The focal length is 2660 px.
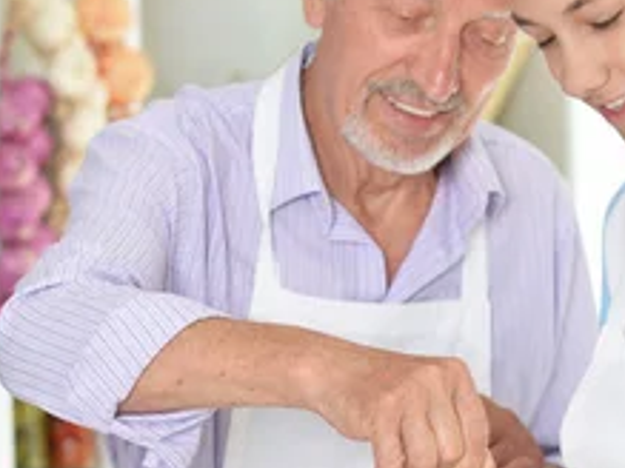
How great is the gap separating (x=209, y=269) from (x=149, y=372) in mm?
343

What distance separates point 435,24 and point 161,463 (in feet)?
1.71

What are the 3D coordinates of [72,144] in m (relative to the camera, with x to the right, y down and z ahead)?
(-0.35, -0.13, 3.84)

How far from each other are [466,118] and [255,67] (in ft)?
5.46

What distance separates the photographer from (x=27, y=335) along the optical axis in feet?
8.32

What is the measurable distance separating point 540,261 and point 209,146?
0.40m

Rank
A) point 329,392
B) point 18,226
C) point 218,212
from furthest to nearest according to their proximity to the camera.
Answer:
1. point 18,226
2. point 218,212
3. point 329,392

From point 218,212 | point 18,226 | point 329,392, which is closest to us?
point 329,392

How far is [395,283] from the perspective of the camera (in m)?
2.81

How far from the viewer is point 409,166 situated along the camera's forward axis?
274 cm

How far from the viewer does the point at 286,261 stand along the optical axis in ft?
9.13

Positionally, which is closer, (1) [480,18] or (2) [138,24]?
(1) [480,18]

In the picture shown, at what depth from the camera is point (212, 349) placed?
7.87ft

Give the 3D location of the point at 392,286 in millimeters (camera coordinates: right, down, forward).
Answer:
(84, 56, 2813)

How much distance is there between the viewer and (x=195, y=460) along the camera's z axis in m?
2.76

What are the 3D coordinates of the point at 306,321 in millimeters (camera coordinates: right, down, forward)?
(-6, 91, 2768)

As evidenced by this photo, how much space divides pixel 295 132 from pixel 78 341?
432 mm

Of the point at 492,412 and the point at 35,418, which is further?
the point at 35,418

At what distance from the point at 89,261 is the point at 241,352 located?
27 centimetres

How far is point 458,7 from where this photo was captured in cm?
268

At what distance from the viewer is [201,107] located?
111 inches

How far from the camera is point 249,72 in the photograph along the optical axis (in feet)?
14.3
